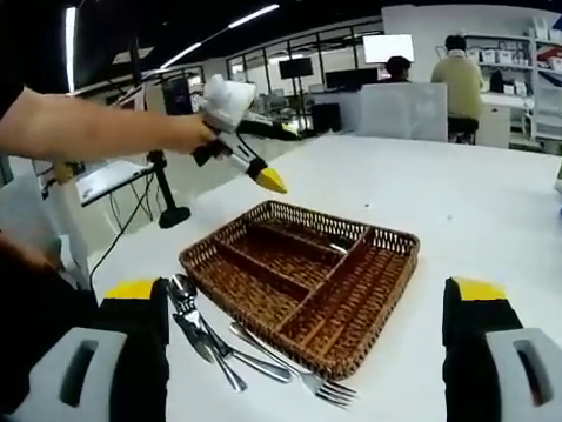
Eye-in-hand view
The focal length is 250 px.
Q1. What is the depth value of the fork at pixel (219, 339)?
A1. 320 millimetres

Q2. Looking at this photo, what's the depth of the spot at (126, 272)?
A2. 486 millimetres

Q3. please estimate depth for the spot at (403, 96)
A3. 966 millimetres

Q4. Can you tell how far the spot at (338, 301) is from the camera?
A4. 345 millimetres

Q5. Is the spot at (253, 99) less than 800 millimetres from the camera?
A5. yes

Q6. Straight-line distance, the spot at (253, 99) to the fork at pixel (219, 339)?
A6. 365 millimetres

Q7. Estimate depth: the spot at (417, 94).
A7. 916 millimetres

